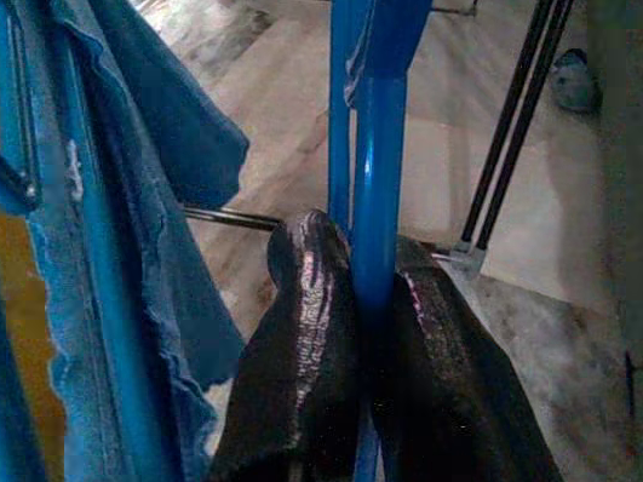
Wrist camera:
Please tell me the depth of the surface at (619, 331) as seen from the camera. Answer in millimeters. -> Around 805 millimetres.
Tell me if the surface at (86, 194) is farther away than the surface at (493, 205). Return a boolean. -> False
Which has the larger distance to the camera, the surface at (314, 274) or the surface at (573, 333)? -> The surface at (573, 333).
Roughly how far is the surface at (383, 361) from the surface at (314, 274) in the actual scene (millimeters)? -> Around 16 millimetres.
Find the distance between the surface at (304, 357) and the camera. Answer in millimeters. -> Around 61 millimetres.
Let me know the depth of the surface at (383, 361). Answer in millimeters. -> Around 72 millimetres.
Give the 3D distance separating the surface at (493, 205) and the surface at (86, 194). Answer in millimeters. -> Around 715 millimetres.
